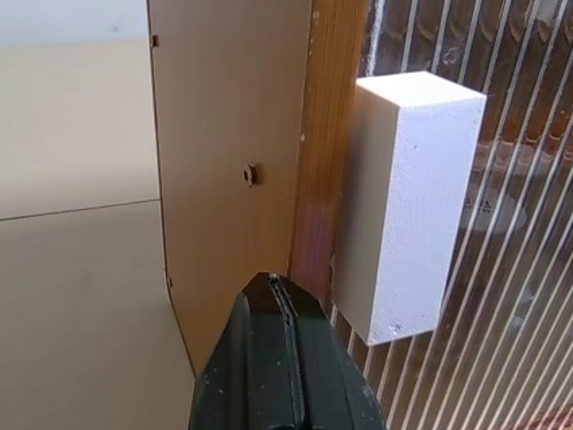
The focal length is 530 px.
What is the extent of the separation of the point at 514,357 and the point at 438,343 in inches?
1.31

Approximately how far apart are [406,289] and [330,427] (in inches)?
1.72

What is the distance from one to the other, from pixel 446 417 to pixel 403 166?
0.102 metres

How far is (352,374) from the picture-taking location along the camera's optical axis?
78 mm

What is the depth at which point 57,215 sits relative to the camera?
29.7 centimetres

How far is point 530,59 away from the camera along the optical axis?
11.2cm

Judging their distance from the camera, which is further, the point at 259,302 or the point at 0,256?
the point at 0,256

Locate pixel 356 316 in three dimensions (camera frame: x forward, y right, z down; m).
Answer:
(0.107, 0.014, 0.020)

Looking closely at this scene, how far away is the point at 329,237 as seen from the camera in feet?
0.351

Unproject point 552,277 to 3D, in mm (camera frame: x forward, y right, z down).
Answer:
(149, 72, 17)

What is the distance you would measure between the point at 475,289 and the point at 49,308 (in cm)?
18.9

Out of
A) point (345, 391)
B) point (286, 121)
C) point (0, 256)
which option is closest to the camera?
point (345, 391)

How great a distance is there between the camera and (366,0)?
0.286ft

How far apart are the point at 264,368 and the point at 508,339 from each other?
0.354 ft

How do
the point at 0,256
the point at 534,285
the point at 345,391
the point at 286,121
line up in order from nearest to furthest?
the point at 345,391 → the point at 286,121 → the point at 534,285 → the point at 0,256

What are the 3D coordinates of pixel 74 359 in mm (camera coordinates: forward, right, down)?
(215, -90, 61)

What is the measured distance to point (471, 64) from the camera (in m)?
0.107

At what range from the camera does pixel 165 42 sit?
175 millimetres

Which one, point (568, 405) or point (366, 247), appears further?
point (568, 405)

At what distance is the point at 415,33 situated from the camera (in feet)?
0.320

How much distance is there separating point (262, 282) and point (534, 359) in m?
0.107

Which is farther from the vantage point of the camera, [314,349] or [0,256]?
[0,256]

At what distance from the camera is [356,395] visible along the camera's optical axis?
73mm
